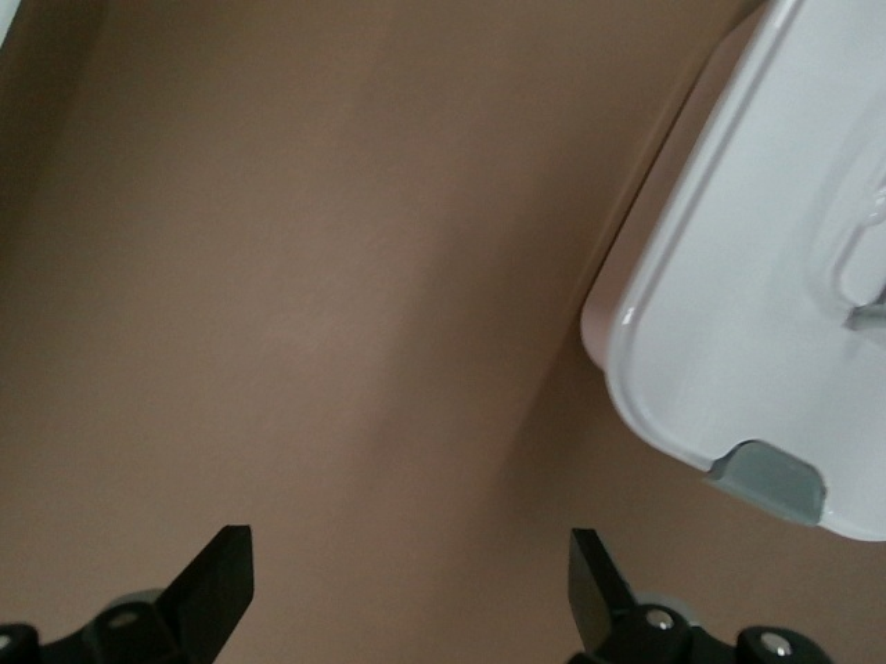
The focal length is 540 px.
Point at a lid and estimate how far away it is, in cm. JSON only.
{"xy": [749, 339], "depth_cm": 27.6}
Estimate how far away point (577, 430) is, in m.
0.37
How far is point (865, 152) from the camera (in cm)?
26.7
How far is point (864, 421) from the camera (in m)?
0.29
